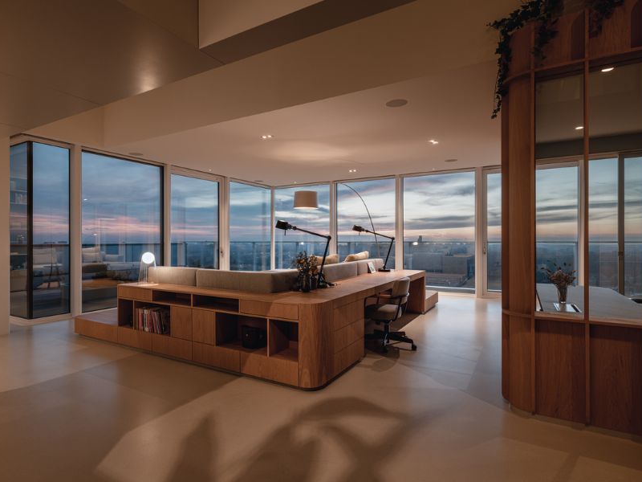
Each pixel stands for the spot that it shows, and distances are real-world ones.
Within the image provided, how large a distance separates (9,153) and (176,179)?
290 centimetres

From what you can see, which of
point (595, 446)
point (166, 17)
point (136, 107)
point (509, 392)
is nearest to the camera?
point (166, 17)

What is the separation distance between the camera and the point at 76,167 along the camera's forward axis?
556 centimetres

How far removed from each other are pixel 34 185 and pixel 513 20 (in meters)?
6.17

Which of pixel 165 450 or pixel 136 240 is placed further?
pixel 136 240

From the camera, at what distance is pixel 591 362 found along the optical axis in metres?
2.52

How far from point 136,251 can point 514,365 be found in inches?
242

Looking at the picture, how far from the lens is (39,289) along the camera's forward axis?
528 centimetres

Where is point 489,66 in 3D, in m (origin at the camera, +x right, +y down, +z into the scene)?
(1.43, -1.49, 3.19)

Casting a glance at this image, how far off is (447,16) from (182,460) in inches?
153

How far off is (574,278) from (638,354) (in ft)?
1.86

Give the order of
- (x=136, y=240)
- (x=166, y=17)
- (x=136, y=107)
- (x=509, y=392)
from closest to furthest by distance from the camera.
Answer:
(x=166, y=17) → (x=509, y=392) → (x=136, y=107) → (x=136, y=240)

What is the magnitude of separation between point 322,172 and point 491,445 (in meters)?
6.17

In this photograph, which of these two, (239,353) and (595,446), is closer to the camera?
(595,446)

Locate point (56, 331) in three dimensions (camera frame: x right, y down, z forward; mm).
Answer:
(-3555, 1212, 4778)

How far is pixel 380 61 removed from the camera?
11.4ft

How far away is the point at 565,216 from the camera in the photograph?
2.73m

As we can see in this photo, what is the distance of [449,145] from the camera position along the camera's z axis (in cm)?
570

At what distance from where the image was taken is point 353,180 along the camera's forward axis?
8683 mm

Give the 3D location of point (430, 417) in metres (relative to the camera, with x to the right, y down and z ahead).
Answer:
(0.77, 1.24, 2.63)

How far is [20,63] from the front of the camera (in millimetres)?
2126

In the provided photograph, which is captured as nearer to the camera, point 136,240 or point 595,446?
point 595,446

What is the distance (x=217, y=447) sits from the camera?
7.12 feet
